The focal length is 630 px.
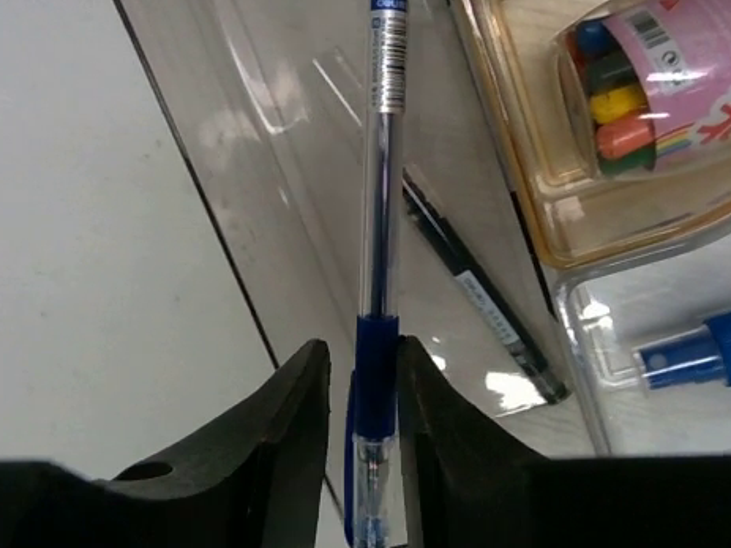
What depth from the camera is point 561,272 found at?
14.4 cm

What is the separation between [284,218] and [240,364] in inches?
2.43

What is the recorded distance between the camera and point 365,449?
0.484 feet

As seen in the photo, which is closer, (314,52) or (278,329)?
(314,52)

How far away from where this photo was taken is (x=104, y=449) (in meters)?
0.270

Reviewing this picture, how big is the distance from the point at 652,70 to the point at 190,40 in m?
0.146

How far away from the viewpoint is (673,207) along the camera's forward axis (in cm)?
18.1

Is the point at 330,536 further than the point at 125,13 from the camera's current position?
Yes

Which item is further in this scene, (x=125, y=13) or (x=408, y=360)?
(x=125, y=13)

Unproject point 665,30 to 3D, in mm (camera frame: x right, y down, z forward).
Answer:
(71, -58, 144)

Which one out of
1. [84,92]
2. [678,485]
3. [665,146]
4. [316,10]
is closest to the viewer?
[678,485]

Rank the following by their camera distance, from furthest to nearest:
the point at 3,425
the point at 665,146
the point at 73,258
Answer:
the point at 3,425 → the point at 73,258 → the point at 665,146

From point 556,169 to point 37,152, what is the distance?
0.187 metres

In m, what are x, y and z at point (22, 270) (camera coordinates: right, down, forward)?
(-0.136, -0.001, 0.251)

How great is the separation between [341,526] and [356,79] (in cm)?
17.6

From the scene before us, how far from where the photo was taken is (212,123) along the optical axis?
0.217m

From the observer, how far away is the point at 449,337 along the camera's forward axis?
217 mm

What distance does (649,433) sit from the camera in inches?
8.66

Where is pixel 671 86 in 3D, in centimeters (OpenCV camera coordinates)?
(7.2, -4.4, 14.4)

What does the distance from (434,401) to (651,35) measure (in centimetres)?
10.6

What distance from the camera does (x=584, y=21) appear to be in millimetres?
156

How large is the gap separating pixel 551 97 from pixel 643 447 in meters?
0.130

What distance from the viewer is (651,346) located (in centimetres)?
19.2
